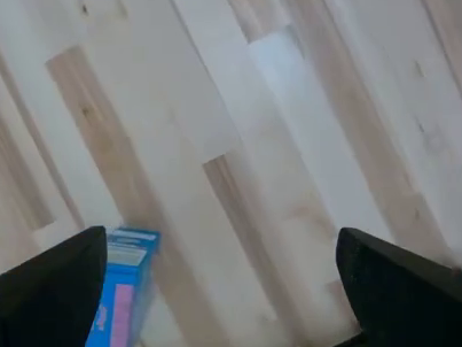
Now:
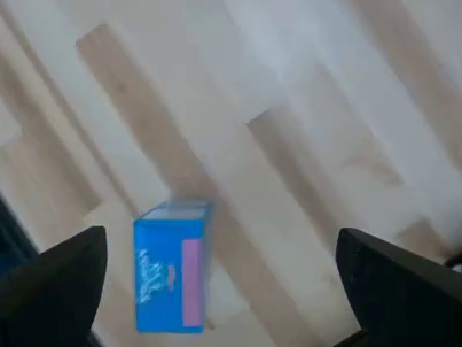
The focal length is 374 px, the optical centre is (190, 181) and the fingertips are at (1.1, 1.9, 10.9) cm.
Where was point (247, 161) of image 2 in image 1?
[198, 199]
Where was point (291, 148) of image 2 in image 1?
[241, 193]
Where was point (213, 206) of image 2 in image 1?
[161, 237]
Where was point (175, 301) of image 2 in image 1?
[105, 339]
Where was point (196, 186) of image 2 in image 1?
[147, 216]
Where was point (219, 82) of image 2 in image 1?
[181, 120]
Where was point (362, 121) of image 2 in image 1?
[311, 177]
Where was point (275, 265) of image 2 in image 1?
[213, 301]
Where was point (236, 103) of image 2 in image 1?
[195, 144]
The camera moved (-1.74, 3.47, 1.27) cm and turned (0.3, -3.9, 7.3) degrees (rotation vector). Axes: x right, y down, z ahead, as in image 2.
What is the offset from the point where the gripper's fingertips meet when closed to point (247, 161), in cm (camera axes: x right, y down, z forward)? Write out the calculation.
Match in image 1: (198, 199)
Lens distortion: small
Corrected for the turn = (198, 199) rotated by (-0.3, 3.9, -7.3) degrees = (226, 198)
Disparity in y = 198 − 161 = 37 px
Pixels from centre = 198 − 181 = 17 px
Depth = (focal length × move down − pixels from centre × move ahead) ÷ disparity = (374 × 3.47 − 17 × 1.27) ÷ 37 = (1297.78 − 21.59) ÷ 37 = 1276.19 ÷ 37 = 34.5 cm
Right of the camera = (x − centre x) × depth ÷ focal length = (247 − 190) × 34.5 ÷ 374 = 5.3 cm
Down from the camera = (y − centre y) × depth ÷ focal length = (161 − 181) × 34.5 ÷ 374 = -1.8 cm
Offset = (right, down, depth) − fingertips = (5.3, -1.8, 34.5) − (1.1, 1.9, 10.9) = (4.2, -3.7, 23.6) cm
Between the fingers? no
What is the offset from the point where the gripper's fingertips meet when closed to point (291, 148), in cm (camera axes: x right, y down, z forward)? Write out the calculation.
Match in image 1: (241, 193)
Lens distortion: small
Corrected for the turn = (241, 193) rotated by (-0.3, 3.9, -7.3) degrees = (268, 187)
Disparity in y = 187 − 148 = 39 px
Pixels from centre = 187 − 181 = 6 px
Depth = (focal length × move down − pixels from centre × move ahead) ÷ disparity = (374 × 3.47 − 6 × 1.27) ÷ 39 = (1297.78 − 7.62) ÷ 39 = 1290.16 ÷ 39 = 33.1 cm
Right of the camera = (x − centre x) × depth ÷ focal length = (291 − 190) × 33.1 ÷ 374 = 8.9 cm
Down from the camera = (y − centre y) × depth ÷ focal length = (148 − 181) × 33.1 ÷ 374 = -2.9 cm
Offset = (right, down, depth) − fingertips = (8.9, -2.9, 33.1) − (1.1, 1.9, 10.9) = (7.8, -4.8, 22.2) cm
Between the fingers? no
